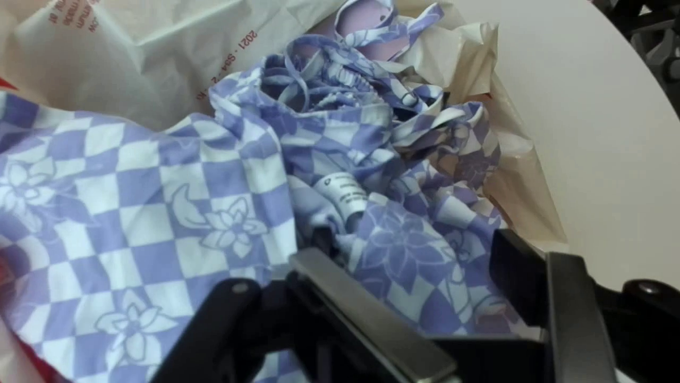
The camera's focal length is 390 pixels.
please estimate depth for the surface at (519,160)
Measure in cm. around 28.2 cm
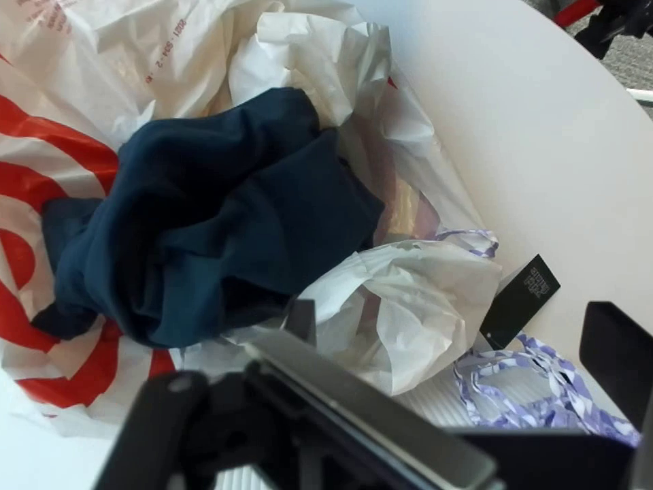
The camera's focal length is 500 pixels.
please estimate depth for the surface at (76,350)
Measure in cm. around 32.6 cm
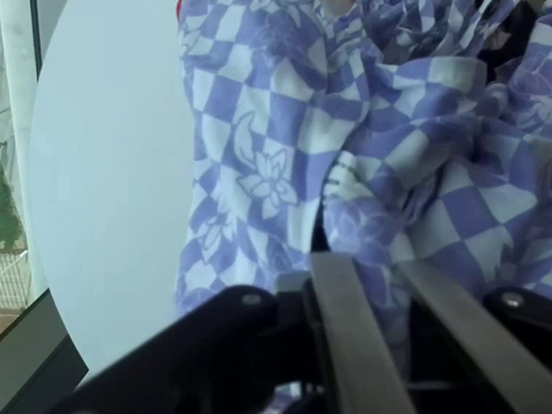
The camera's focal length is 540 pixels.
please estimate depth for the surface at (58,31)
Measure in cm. around 51.6 cm
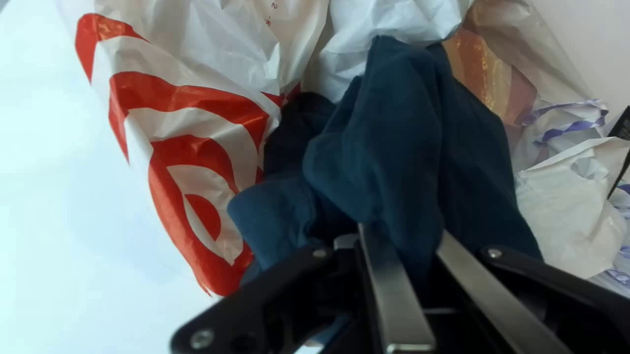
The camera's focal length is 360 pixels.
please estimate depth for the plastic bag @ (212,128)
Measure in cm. around 24.8 cm
